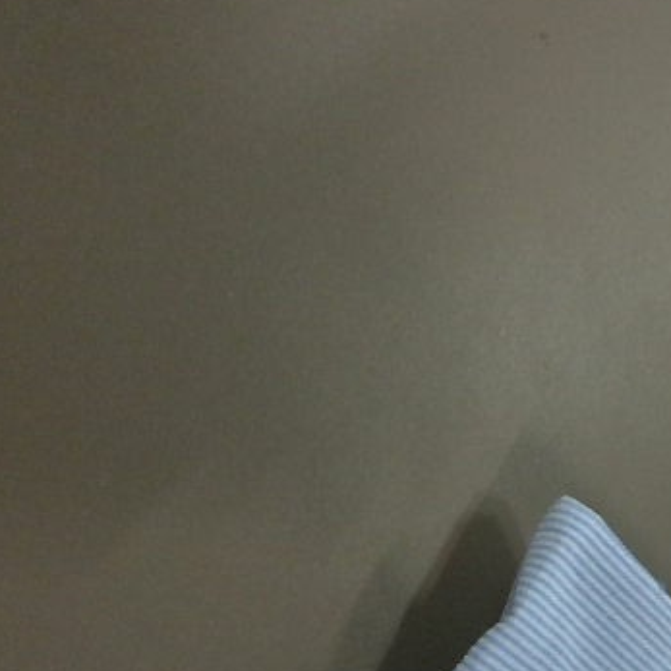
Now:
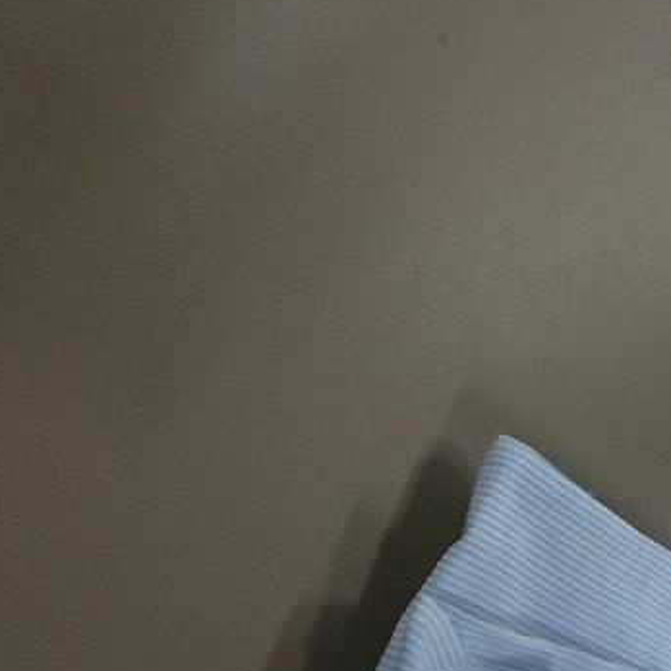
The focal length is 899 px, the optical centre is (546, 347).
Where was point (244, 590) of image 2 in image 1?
[230, 656]
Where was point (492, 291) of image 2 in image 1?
[566, 326]
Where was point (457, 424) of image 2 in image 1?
[510, 478]
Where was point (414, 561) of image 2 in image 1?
[441, 641]
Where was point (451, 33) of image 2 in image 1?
[552, 31]
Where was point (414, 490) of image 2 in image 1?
[452, 552]
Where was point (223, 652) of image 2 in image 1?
out of view
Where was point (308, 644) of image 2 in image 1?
out of view
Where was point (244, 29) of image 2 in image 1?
out of view
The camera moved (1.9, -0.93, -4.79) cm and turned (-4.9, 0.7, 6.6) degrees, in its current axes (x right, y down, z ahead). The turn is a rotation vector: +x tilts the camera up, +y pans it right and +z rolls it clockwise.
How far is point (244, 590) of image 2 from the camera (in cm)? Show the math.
In image 1: (230, 656)
Lens distortion: small
Without the rotation = (230, 656) rotated by (4.9, -0.7, -6.6) degrees = (259, 607)
Parallax in y = 607 - 590 = 17 px
Pixels from centre = 607 - 347 = 260 px
Depth = (focal length * move down - pixels from centre * move ahead) / parallax = (899 * (-0.93) - 260 * (-4.79)) / 17 = (-836.07 - (-1245.4)) / 17 = 409.33 / 17 = 24.1 cm
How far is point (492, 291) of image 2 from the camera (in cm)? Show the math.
In image 1: (566, 326)
Lens distortion: small
Without the rotation = (566, 326) rotated by (4.9, -0.7, -6.6) degrees = (548, 247)
Parallax in x = 548 - 492 = 56 px
Pixels from centre = 548 - 546 = 2 px
Depth = (focal length * move right - pixels from centre * move ahead) / parallax = (899 * 1.9 - 2 * (-4.79)) / 56 = (1708.1 - (-9.58)) / 56 = 1717.68 / 56 = 30.7 cm
